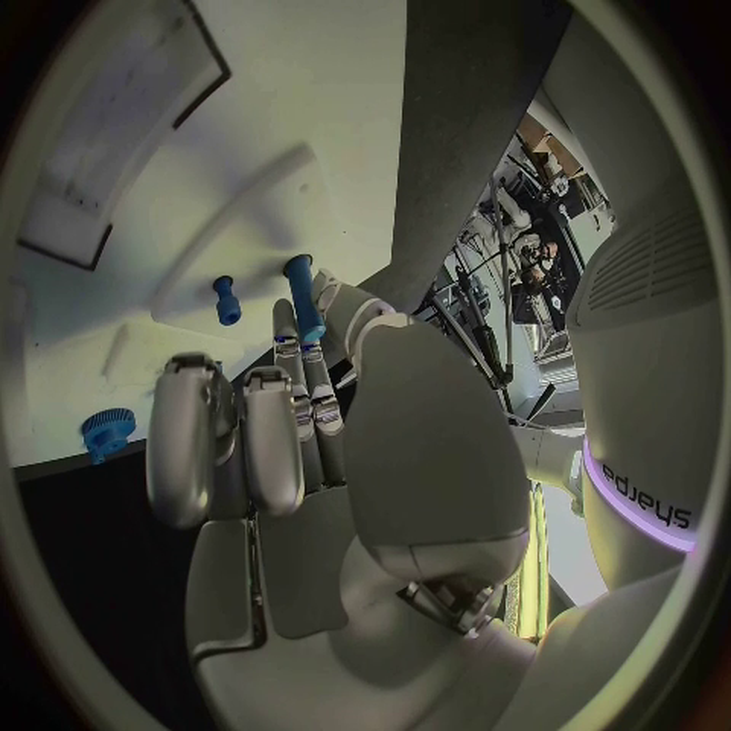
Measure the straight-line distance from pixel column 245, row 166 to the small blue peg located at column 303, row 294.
Close to 0.071 m.

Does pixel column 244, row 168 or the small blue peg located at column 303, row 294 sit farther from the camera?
The small blue peg located at column 303, row 294, it's more distant.

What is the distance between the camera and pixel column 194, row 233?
0.067 m.

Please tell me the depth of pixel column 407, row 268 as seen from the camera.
Approximately 0.284 m.

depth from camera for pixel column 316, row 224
It's roughly 0.113 m from the lens.

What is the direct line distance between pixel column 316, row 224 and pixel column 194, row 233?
roughly 0.070 m

